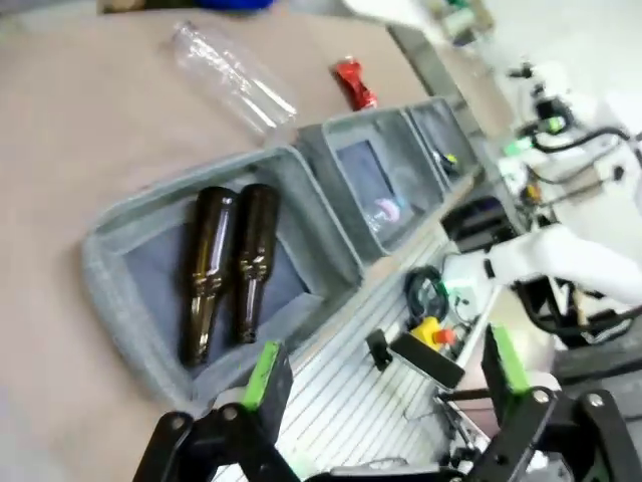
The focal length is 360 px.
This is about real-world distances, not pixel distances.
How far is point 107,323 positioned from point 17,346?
106 mm

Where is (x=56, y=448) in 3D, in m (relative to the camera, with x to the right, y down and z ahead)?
(-0.258, 0.197, 0.246)

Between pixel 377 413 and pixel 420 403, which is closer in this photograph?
pixel 377 413

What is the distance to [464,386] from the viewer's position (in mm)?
854

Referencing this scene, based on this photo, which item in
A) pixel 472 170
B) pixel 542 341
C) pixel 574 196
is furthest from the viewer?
pixel 574 196

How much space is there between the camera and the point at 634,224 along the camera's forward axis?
2360mm

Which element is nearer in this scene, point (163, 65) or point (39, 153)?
point (39, 153)

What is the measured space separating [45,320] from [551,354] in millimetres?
1575

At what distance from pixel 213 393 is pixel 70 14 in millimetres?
565

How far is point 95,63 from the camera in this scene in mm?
384

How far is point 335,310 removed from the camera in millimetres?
439

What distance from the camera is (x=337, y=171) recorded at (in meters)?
0.491

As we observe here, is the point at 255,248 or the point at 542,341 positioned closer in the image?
the point at 255,248

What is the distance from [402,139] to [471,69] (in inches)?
78.43

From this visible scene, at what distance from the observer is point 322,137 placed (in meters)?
0.488

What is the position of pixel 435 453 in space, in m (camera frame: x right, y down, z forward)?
(0.295, 0.531, 0.799)

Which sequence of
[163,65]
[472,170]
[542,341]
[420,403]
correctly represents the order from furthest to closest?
[542,341]
[472,170]
[420,403]
[163,65]

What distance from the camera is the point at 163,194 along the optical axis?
33.9 centimetres

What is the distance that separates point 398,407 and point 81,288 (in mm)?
702

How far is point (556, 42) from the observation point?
221.4 centimetres

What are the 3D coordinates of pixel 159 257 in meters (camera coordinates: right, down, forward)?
(-0.181, 0.012, 0.381)

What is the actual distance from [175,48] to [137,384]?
47.7 centimetres

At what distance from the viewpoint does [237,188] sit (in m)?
0.475
